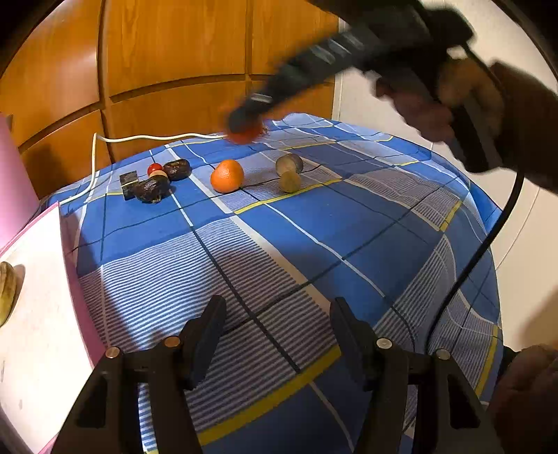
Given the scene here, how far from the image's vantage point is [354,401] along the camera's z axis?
0.272 feet

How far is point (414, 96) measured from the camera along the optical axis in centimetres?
10.1

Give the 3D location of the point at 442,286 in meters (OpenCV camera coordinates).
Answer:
(0.142, 0.037, 0.142)

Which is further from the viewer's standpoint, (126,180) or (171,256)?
(126,180)

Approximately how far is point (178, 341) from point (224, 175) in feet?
0.619

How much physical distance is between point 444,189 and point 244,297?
0.388 metres

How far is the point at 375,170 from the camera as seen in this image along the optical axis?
1.073ft

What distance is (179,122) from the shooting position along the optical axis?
0.434 metres

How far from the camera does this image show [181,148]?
38.0 centimetres

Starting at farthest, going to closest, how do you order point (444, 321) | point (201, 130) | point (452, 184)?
point (201, 130) → point (452, 184) → point (444, 321)

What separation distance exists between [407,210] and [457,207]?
0.432 ft

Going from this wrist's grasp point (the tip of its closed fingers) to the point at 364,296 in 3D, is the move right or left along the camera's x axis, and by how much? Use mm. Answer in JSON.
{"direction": "right", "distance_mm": 59}

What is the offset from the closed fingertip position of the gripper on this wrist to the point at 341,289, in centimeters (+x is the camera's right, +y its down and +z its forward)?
(4.3, -0.4, 0.6)

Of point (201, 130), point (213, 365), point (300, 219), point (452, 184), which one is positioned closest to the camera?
point (213, 365)

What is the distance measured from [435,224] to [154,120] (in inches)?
22.92

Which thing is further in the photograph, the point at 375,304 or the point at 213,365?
the point at 375,304

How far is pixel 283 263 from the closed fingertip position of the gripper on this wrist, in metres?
0.032

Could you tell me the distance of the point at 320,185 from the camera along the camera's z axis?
10.46 inches

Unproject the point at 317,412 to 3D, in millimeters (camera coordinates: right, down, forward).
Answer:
(20, 82, 79)

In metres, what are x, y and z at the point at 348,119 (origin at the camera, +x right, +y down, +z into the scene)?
(0.276, -0.475, 0.695)

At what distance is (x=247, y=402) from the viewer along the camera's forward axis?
82 millimetres

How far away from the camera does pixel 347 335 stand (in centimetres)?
8.4

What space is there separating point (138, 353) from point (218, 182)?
0.196 meters

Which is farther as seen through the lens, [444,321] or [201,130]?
[201,130]

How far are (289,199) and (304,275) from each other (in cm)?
11.1

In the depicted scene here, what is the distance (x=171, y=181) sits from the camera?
0.274m

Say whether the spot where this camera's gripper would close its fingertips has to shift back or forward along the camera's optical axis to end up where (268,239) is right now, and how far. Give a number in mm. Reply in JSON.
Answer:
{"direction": "forward", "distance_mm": 45}
